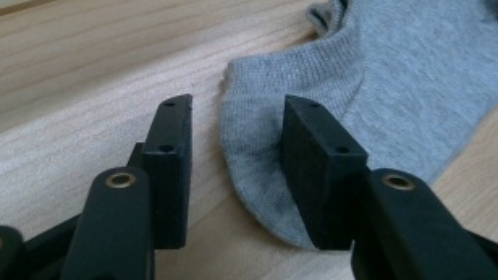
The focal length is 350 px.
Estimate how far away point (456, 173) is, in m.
0.125
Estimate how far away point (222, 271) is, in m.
0.097
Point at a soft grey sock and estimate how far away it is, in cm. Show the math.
Position in the image: (414, 63)
Edge pixels: (316, 5), (442, 169)
Apparent size = sqrt((442 - 316)**2 + (169 - 5)**2) = 207 px
Physical size ~ 7.8 cm
Depth = focal length * physical size / apparent size = 350 * 7.8 / 207 = 13.2 cm
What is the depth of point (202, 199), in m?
0.106
